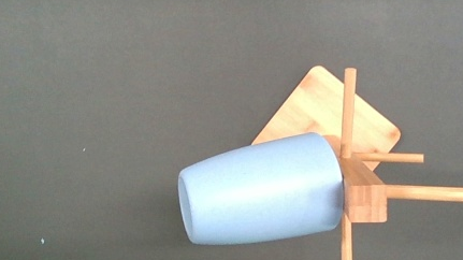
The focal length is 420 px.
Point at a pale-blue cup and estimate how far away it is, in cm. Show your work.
Position in the image: (272, 190)
Edges: (180, 207), (341, 177)
Span in pixels = sqrt((341 - 180)^2 + (207 - 177)^2) = 164 px
True span ≈ 11.5 cm
Distance = focal length * true span / span in pixels = 420 * 11.5 / 164 = 29.5 cm
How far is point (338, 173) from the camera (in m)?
0.297
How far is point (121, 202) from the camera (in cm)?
63.1
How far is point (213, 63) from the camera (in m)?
0.603
